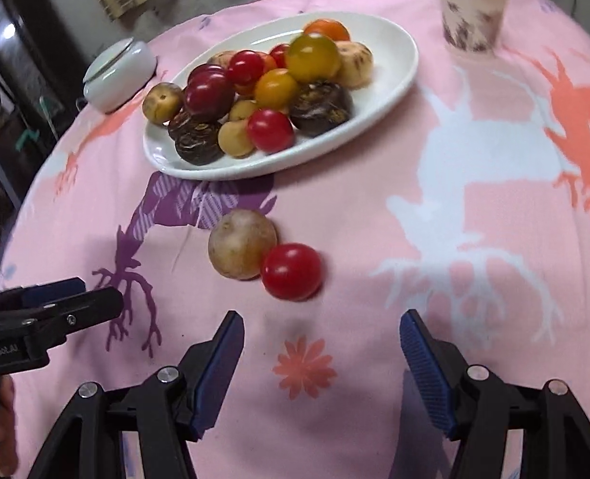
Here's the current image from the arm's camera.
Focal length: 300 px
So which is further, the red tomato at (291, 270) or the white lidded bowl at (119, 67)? the white lidded bowl
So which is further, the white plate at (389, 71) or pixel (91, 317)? the white plate at (389, 71)
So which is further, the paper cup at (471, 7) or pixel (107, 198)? pixel (107, 198)
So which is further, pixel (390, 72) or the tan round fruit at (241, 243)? pixel (390, 72)
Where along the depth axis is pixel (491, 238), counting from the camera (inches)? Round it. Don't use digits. five inches
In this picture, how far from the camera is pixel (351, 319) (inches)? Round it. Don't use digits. six inches
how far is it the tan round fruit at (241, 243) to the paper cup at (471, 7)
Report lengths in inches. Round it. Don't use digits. ten inches
